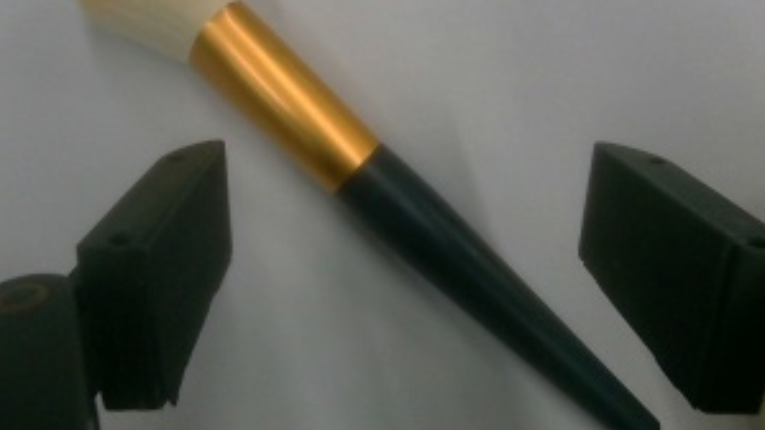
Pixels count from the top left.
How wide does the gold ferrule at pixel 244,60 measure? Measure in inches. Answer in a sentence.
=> Measured across, the gold ferrule at pixel 244,60 comes to 0.6 inches.
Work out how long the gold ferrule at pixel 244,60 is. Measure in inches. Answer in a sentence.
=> The span of the gold ferrule at pixel 244,60 along its longest direction is 1.8 inches.
